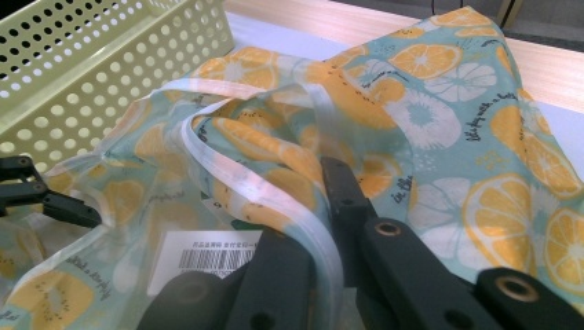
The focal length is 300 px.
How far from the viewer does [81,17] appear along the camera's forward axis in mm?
393

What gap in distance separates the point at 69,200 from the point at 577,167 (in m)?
0.36

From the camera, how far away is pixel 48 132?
0.827ft

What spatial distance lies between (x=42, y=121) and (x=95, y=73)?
58 mm

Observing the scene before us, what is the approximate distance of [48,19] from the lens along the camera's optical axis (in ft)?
1.21

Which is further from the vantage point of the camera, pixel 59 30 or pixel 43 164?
pixel 59 30

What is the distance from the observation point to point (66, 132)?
26.3cm

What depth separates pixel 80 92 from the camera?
10.09 inches

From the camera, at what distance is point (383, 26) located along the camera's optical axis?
37.2 cm

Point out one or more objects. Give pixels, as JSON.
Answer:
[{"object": "barcode label", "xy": [207, 259]}]

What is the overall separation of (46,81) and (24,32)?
59mm

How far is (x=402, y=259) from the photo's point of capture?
0.199 feet

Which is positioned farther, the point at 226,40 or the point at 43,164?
the point at 226,40

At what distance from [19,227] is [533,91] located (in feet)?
1.50

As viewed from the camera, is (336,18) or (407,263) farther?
(336,18)

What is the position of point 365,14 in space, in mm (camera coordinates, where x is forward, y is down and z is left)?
(394, -199, -98)

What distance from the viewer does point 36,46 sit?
369 millimetres

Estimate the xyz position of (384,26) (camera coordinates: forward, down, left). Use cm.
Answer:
(37.1, -17.2, -11.7)
